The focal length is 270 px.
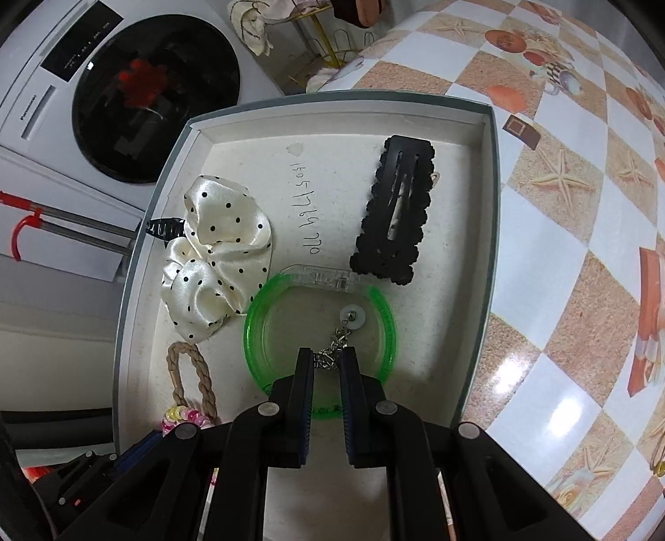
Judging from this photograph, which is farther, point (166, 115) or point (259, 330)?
point (166, 115)

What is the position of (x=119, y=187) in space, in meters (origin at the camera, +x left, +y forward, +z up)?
(0.581, 0.549, 0.242)

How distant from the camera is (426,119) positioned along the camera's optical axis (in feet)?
0.418

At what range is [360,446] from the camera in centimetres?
6.0

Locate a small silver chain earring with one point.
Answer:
(345, 330)

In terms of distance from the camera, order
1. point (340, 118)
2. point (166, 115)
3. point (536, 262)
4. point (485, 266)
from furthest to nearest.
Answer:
point (166, 115) → point (340, 118) → point (536, 262) → point (485, 266)

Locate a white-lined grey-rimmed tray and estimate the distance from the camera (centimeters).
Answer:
(492, 209), 9.4 centimeters

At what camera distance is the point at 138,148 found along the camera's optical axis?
52.7 centimetres

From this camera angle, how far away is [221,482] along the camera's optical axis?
41 mm

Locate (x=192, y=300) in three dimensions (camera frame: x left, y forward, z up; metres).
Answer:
(0.067, 0.117, -0.014)

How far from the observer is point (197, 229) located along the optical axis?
0.121 metres

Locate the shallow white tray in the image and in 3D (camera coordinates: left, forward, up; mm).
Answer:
(492,174), at (-69, 97, 43)

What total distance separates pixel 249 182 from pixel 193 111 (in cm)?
66.2

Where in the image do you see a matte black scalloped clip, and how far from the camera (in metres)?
(396,213), 0.123 metres

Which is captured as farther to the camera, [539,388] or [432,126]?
[432,126]

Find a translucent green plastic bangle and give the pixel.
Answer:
[321,336]

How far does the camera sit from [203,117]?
16.6cm

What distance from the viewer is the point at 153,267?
0.172 meters

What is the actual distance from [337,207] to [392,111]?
2.56 inches

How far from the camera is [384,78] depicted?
0.545 ft

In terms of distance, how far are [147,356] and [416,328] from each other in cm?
20.0

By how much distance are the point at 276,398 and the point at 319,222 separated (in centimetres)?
9.7

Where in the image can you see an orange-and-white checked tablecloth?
(574, 235)
